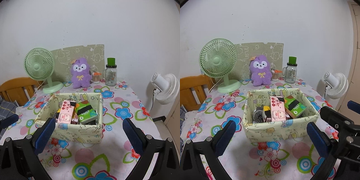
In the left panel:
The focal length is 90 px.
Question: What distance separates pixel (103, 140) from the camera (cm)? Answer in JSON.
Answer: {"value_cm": 23.6}

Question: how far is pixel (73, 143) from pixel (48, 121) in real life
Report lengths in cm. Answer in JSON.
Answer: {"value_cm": 19.2}

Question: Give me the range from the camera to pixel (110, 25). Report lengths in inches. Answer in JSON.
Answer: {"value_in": 19.3}

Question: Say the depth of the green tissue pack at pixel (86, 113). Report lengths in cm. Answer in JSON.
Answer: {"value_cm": 24.2}

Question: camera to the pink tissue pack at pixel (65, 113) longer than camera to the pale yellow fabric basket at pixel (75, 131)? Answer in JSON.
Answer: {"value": true}

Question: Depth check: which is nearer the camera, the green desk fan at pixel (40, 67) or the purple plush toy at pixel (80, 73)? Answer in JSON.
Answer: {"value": "green desk fan"}

